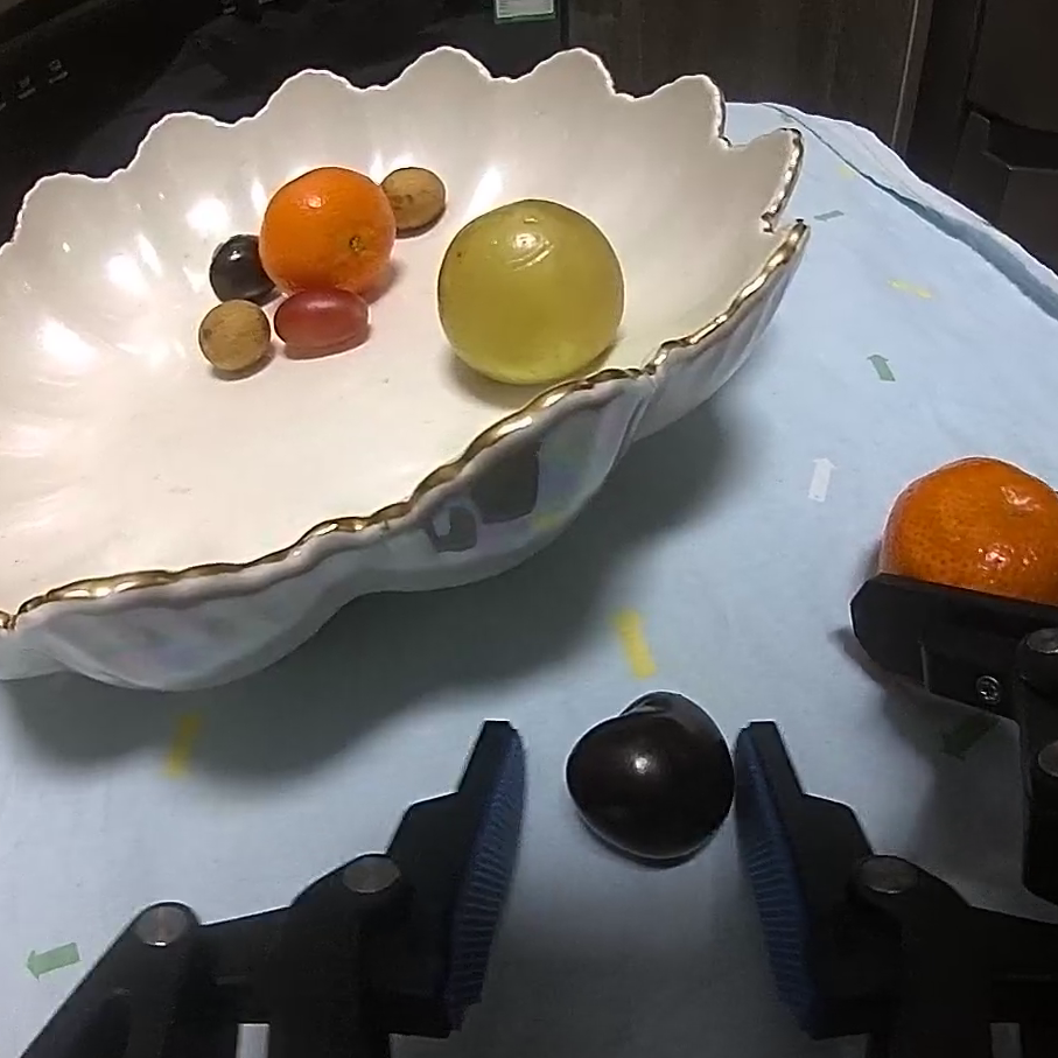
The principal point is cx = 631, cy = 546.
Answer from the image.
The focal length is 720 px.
Where is the mandarin located with respect to the camera? Answer as x, y, z in millimeters, with axes x right, y up, z backward. Answer: (64, 4, -118)
in camera coordinates (x right, y up, z backward), what is the position of the dark plum? use millimeters. Answer: (3, -35, -103)
